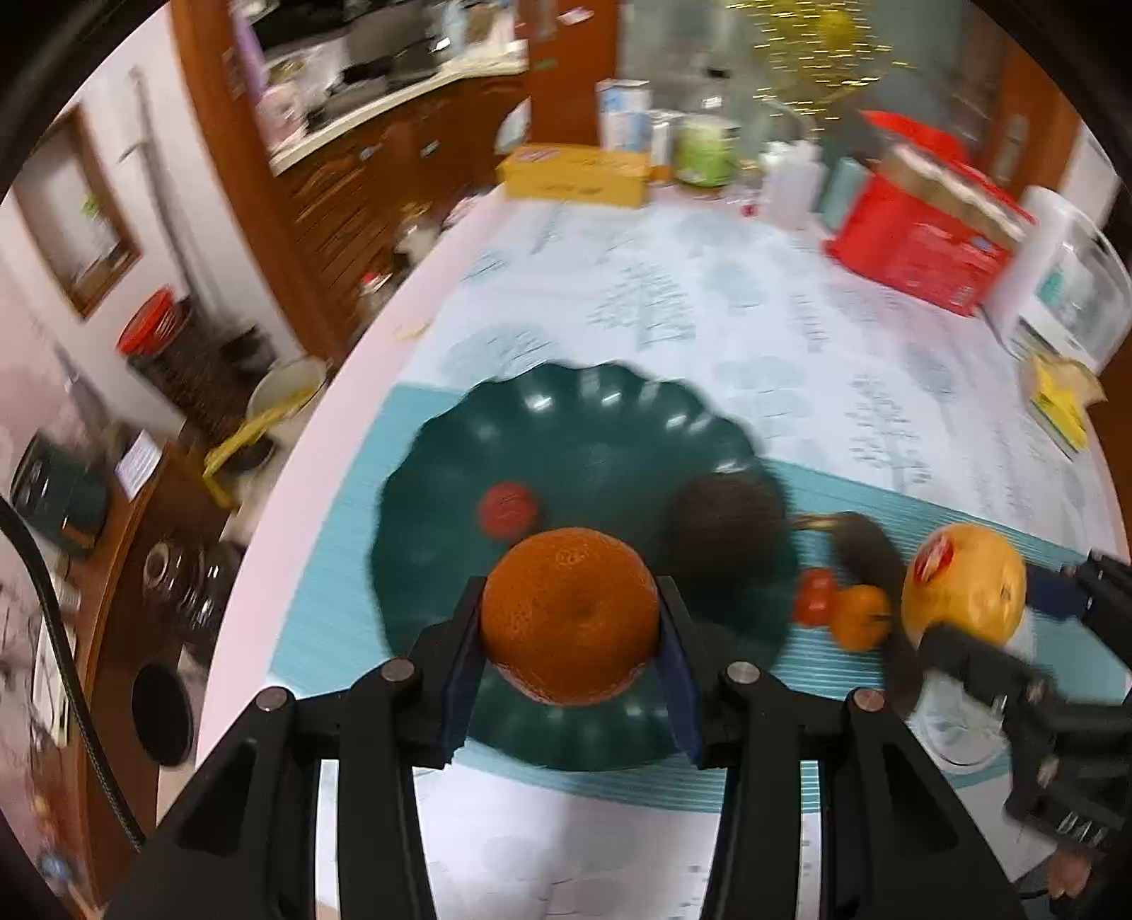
<question>To find the dark avocado in the image after spotting the small red fruit located at (506,509), should I look left or right? Answer in JSON.</question>
<answer>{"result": "right"}</answer>
<question>Counting items across the picture from one side, which side, left or right, should you count from for the dark avocado to be counted before the small red fruit located at (506,509)? Answer in JSON.</question>
<answer>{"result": "right"}</answer>
